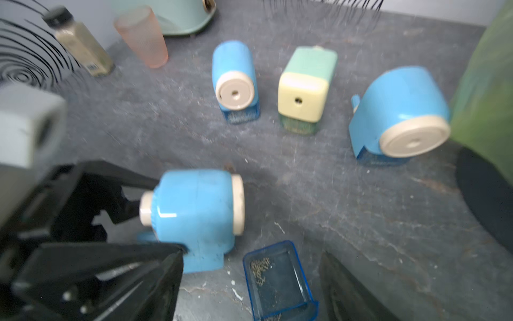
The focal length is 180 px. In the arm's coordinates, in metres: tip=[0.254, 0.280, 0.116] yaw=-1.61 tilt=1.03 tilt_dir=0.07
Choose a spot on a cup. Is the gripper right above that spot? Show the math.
Cup: at (136, 25)
Where the gripper would land: (270, 270)
Offset right in the picture ≈ -0.210 m
Offset up in the picture ≈ 0.342 m
Picture right, in the arm's axes = (cos(yaw), sin(yaw)) = (cos(-1.61), sin(-1.61)) = (-0.039, -0.999)
Picture up, in the arm's axes = (-sin(yaw), cos(yaw)) = (0.999, -0.039)
Move = offset right × picture right + offset up × picture up = -0.210 × (-0.039, -0.999) + 0.342 × (0.999, -0.039) = (0.350, 0.196) m
New position = tip + move = (0.254, 0.280) + (0.350, 0.196) = (0.604, 0.476) m
Length of the move = √(0.350² + 0.196²) = 0.401 m
Lined up (within 0.02 m)? 0.401 ≥ 0.02, so no
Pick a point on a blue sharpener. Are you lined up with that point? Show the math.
Blue sharpener: at (234, 77)
Where the gripper would land: (270, 270)
Offset right in the picture ≈ -0.026 m
Offset up in the picture ≈ 0.176 m
Picture right, in the arm's axes = (cos(yaw), sin(yaw)) = (cos(-1.61), sin(-1.61)) = (-0.039, -0.999)
Picture up, in the arm's axes = (-sin(yaw), cos(yaw)) = (0.999, -0.039)
Move = offset right × picture right + offset up × picture up = -0.026 × (-0.039, -0.999) + 0.176 × (0.999, -0.039) = (0.177, 0.019) m
New position = tip + move = (0.254, 0.280) + (0.177, 0.019) = (0.431, 0.299) m
Length of the move = √(0.177² + 0.019²) = 0.178 m
Lined up (within 0.02 m)? 0.178 ≥ 0.02, so no
